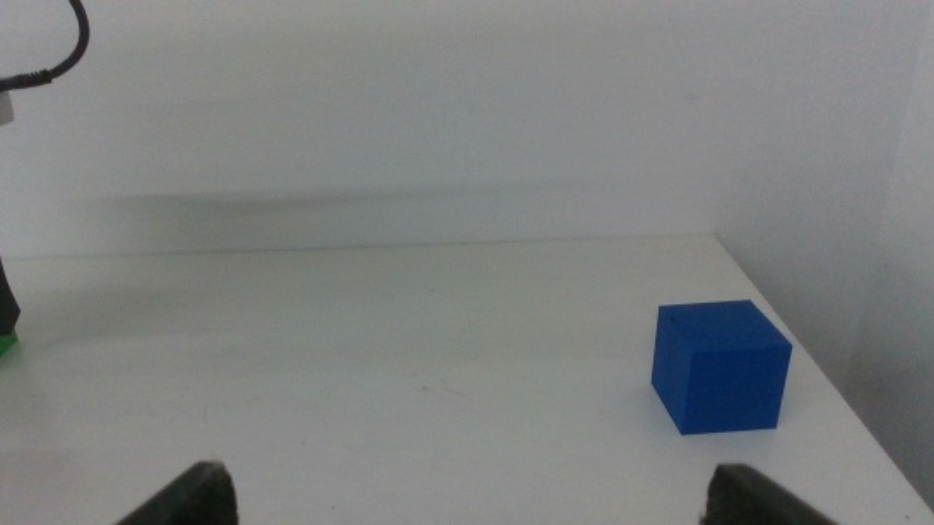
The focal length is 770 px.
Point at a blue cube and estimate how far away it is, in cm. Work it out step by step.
Position in the image: (722, 358)
Opposite edges: (651, 371), (790, 362)
Apparent size = √((790 - 651)² + (371 - 362)²) = 139 px
Physical size ≈ 7.2 cm
Distance = focal length × physical size / apparent size = 770 × 7.2 / 139 = 39.9 cm
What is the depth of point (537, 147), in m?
0.615
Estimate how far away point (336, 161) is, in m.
0.624
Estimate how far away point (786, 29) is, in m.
0.573
